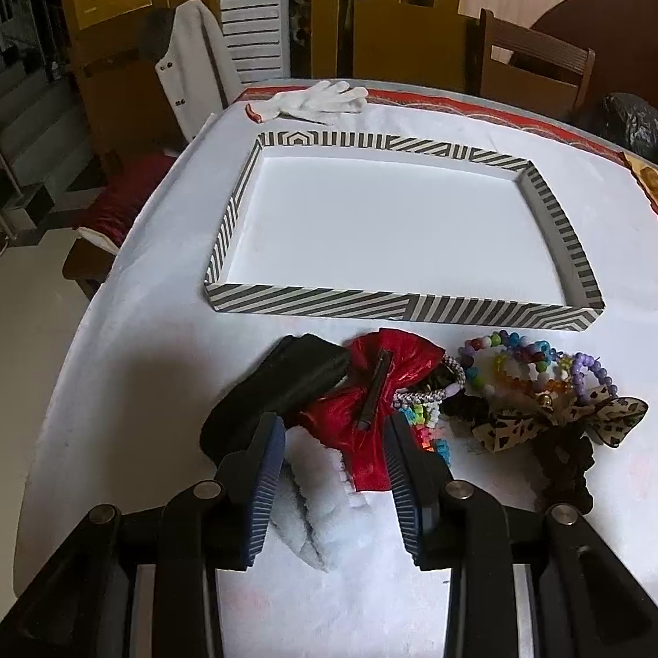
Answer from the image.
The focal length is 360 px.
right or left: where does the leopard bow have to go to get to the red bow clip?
left
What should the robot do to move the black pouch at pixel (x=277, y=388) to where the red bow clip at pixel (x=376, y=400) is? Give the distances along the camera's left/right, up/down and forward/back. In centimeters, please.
5.8 right, 0.7 down, 0.2 forward
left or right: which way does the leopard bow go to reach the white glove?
left
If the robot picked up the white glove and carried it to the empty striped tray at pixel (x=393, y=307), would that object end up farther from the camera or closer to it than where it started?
closer
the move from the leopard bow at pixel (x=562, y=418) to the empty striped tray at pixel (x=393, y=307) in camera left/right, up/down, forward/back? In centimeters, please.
12.1 left, 8.0 up, 4.1 forward
